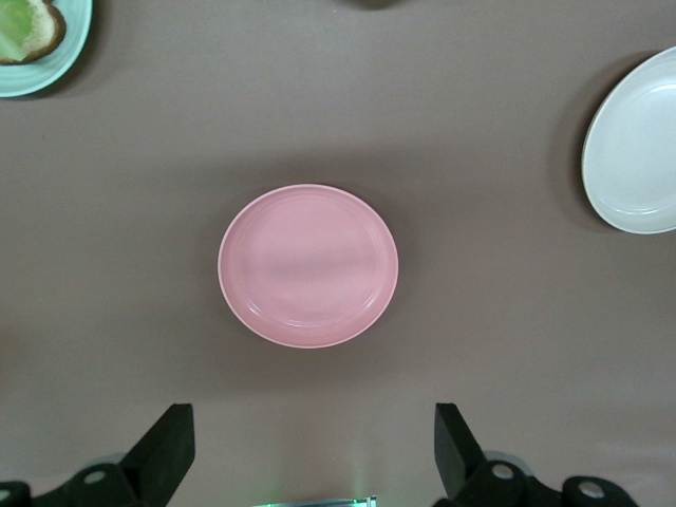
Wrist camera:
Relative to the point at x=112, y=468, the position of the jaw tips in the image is higher.
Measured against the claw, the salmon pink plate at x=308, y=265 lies left.
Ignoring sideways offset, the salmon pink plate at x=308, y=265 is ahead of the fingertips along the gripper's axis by 310 mm.
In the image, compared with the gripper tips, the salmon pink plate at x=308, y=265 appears higher.
